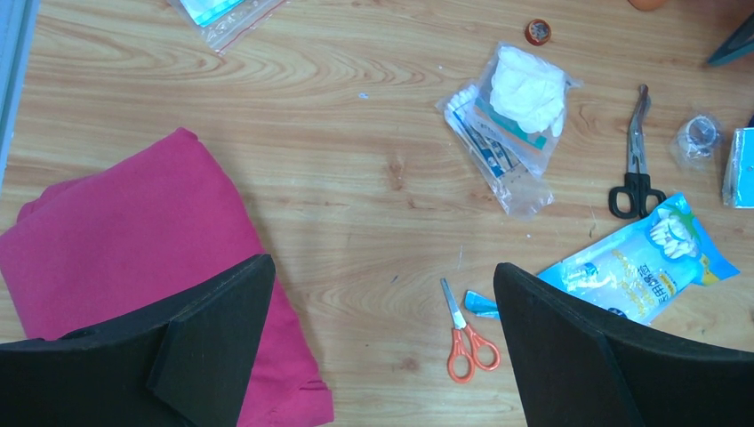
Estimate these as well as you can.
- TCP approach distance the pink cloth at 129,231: 8 centimeters.
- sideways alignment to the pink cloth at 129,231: Left: 18 centimeters.
